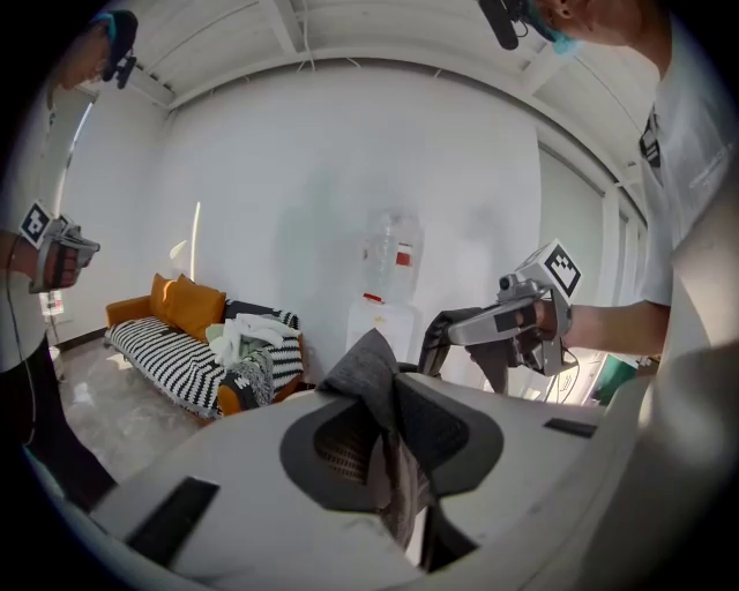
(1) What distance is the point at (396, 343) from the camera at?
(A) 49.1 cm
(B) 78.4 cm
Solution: B
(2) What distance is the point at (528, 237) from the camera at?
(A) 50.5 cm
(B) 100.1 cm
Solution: B
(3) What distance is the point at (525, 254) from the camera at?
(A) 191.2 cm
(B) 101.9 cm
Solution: B
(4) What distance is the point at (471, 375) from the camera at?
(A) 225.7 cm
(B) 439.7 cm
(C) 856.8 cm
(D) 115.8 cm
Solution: D
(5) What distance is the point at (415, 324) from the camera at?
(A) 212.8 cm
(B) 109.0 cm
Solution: B
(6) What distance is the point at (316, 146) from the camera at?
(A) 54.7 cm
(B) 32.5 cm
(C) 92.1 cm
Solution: C
